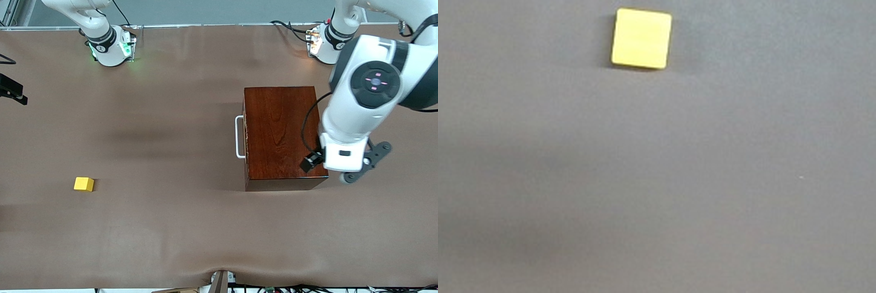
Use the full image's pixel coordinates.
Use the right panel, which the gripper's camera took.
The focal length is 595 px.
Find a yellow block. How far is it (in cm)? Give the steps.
Position in the image: (643, 39)
Edges: (611, 36), (670, 43)
Apparent span = √((670 − 611)² + (43 − 36)²) = 59 px
True span ≈ 5.4 cm
Depth = focal length × true span / apparent span = 595 × 5.4 / 59 = 54.5 cm
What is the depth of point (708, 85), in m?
0.59
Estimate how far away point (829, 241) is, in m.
0.61
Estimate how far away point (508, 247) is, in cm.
62.9
